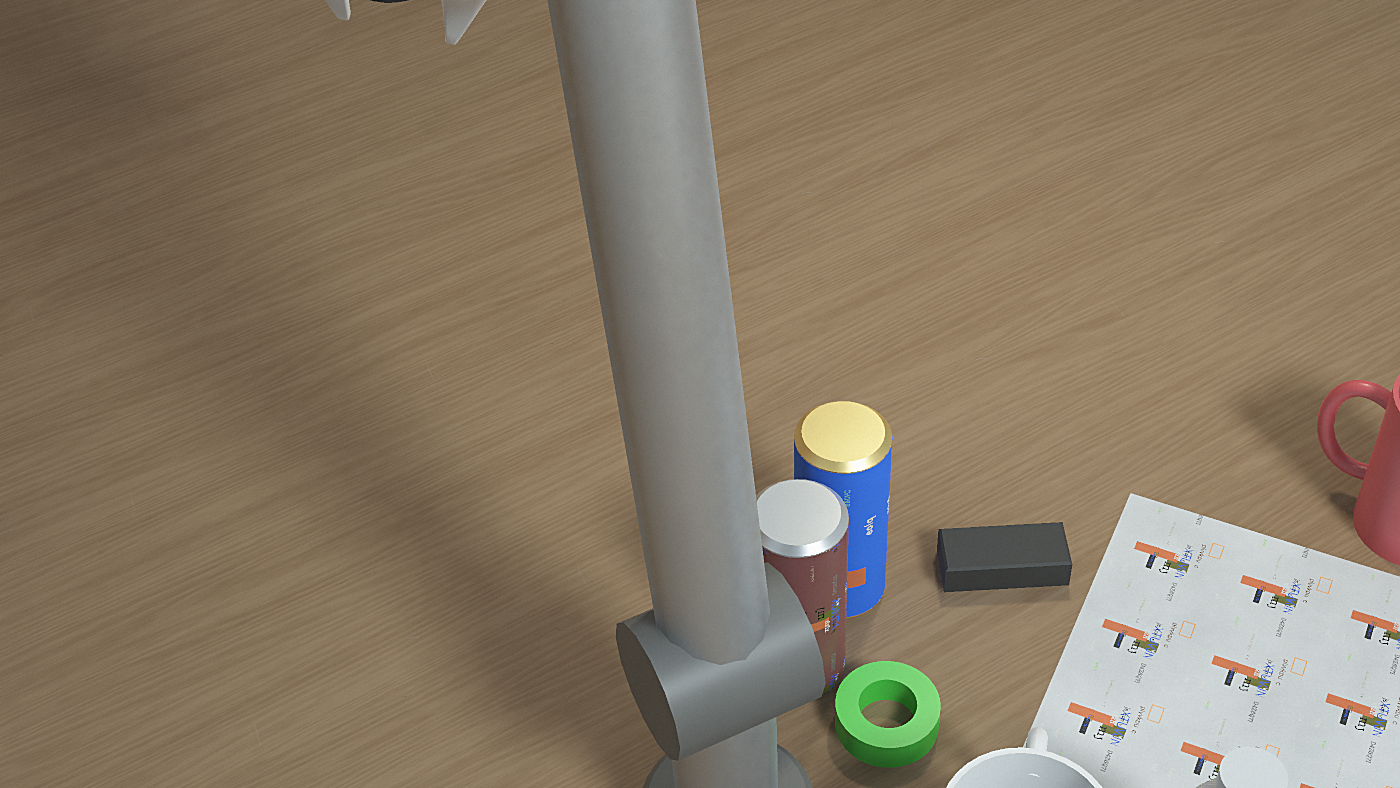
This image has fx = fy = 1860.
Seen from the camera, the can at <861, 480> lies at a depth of 39.1 inches.
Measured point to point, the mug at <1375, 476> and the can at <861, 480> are 12.4 inches apart.
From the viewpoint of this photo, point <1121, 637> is 41.9 inches away.
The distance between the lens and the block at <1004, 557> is 42.5 inches.
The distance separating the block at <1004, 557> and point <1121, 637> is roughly 3.1 inches.
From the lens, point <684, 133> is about 26.8 inches away.
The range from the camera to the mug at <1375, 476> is 42.3 inches.
